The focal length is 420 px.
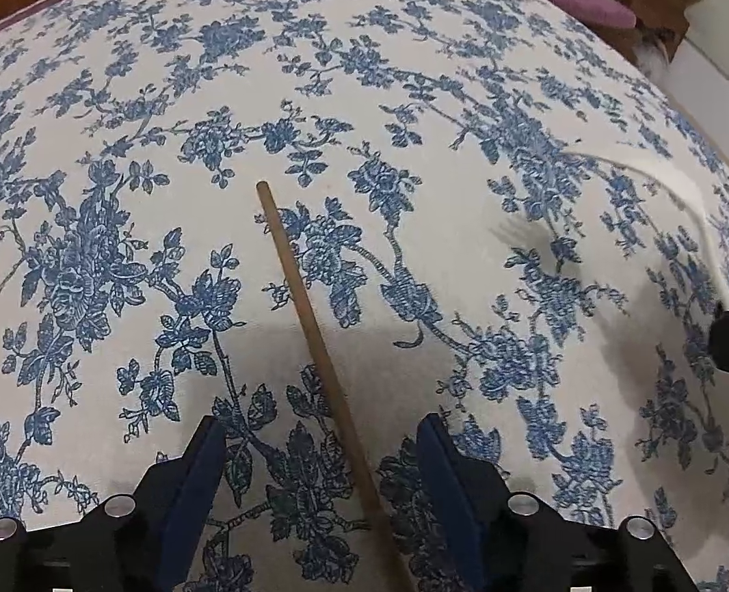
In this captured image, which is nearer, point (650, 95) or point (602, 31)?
point (650, 95)

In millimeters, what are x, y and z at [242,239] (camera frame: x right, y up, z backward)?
(-48, 23, -162)

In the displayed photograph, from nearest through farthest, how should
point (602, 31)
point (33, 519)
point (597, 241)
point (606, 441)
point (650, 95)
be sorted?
point (33, 519) → point (606, 441) → point (597, 241) → point (650, 95) → point (602, 31)

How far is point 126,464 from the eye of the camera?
0.116m

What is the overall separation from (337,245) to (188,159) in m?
0.087

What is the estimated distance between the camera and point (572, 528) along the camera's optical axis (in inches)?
2.75

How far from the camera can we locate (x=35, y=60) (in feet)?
0.775

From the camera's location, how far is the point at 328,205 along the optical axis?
174 millimetres

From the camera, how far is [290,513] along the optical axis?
0.382 ft

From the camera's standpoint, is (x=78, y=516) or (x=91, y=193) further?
(x=91, y=193)

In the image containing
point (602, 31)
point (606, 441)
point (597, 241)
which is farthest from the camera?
point (602, 31)

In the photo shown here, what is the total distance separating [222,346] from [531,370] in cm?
11.4

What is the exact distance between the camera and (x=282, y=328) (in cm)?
14.6

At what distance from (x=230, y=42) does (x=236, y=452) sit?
259mm

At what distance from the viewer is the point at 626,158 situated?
3.93 inches

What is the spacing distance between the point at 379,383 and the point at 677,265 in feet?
0.601

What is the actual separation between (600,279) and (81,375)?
221 millimetres

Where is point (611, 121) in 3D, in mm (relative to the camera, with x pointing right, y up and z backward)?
(178, 125, -244)

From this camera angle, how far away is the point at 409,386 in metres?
0.141

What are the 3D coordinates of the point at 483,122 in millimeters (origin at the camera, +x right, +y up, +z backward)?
(68, 98, -216)

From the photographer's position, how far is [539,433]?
137mm

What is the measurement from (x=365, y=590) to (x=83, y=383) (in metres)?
0.122

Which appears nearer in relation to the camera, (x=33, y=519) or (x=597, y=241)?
(x=33, y=519)
